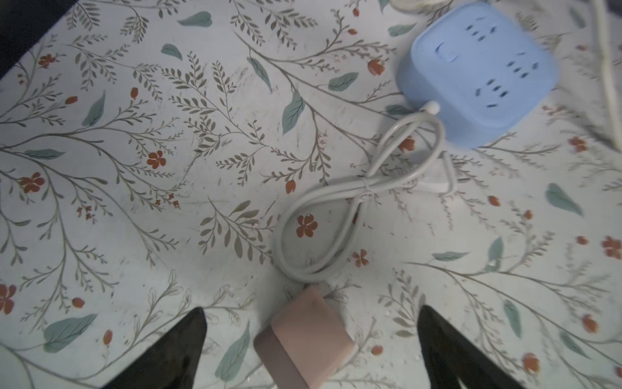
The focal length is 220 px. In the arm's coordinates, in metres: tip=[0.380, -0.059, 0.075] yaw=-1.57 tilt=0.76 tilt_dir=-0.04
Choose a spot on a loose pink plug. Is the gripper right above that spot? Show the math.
Loose pink plug: pixel (303, 336)
Spot straight below the gripper: (307, 306)
Offset right in the picture: about -0.002 m
Offset up in the picture: about -0.015 m
Picture right, in the arm's axes = (cos(yaw), sin(yaw)) = (cos(-1.57), sin(-1.57)) = (0.001, -1.000)
Picture up, in the arm's axes = (-sin(yaw), cos(yaw)) = (1.000, 0.001)
Move = offset right * picture right + offset up * picture up = -0.002 * (0.001, -1.000) + (-0.015) * (1.000, 0.001) = (-0.015, 0.002) m
Goal = tip + move = (0.380, -0.059) + (-0.015, 0.002) = (0.365, -0.057) m
Distance to move = sqrt((-0.015)^2 + 0.002^2) = 0.015 m
Lined up (within 0.02 m)? 0.015 < 0.02, so yes
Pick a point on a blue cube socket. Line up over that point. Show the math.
Blue cube socket: pixel (478, 74)
Spot straight below the gripper: (307, 306)
Offset right in the picture: about 0.130 m
Offset up in the picture: about 0.151 m
Picture right, in the arm's axes = (cos(yaw), sin(yaw)) = (cos(-1.57), sin(-1.57)) = (0.001, -1.000)
Picture up, in the arm's axes = (-sin(yaw), cos(yaw)) = (1.000, 0.001)
Move = offset right * picture right + offset up * picture up = 0.130 * (0.001, -1.000) + 0.151 * (1.000, 0.001) = (0.151, -0.130) m
Goal = tip + move = (0.380, -0.059) + (0.151, -0.130) = (0.531, -0.189) m
Distance to move = sqrt(0.151^2 + (-0.130)^2) = 0.199 m
Lined up before the move (within 0.02 m)? 0.199 >= 0.02, so no
